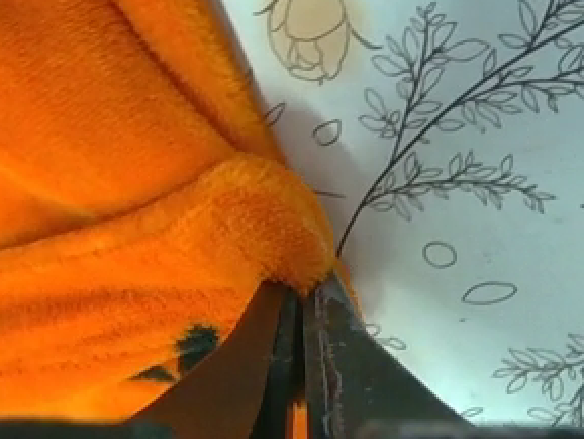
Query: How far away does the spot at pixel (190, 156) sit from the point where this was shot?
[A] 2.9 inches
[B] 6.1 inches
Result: B
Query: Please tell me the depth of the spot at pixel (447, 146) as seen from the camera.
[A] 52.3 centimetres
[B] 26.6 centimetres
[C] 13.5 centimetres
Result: C
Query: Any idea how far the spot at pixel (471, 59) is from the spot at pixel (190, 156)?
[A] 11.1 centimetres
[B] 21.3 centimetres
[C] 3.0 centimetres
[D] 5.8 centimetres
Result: D
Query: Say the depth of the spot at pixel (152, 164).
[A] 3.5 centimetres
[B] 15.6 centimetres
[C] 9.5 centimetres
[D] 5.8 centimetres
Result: B
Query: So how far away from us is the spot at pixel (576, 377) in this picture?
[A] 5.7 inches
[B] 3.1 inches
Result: A
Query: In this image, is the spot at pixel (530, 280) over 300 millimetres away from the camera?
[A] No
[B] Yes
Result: A
